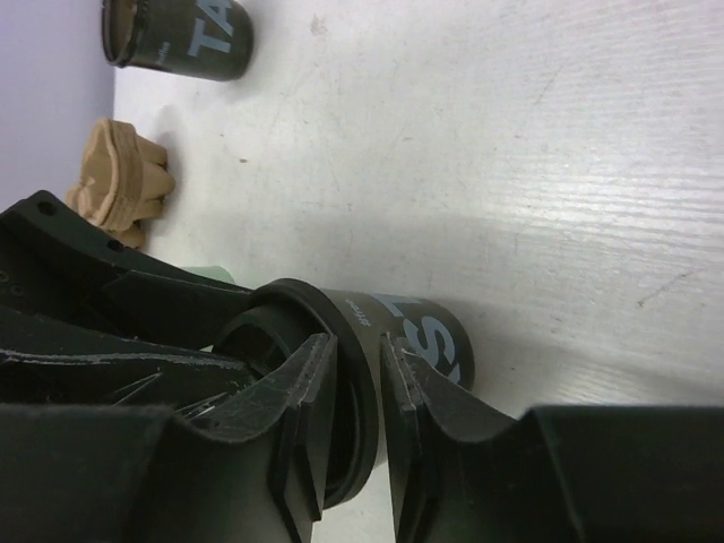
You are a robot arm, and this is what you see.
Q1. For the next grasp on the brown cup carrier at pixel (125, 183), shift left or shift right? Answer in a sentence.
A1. Relative to the gripper, the brown cup carrier at pixel (125, 183) is on the left.

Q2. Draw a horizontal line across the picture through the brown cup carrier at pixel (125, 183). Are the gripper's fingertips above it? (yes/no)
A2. No.

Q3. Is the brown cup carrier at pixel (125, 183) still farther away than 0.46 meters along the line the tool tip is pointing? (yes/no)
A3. No.

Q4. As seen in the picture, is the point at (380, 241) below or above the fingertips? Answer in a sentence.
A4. In the picture, the point at (380, 241) is above the fingertips.

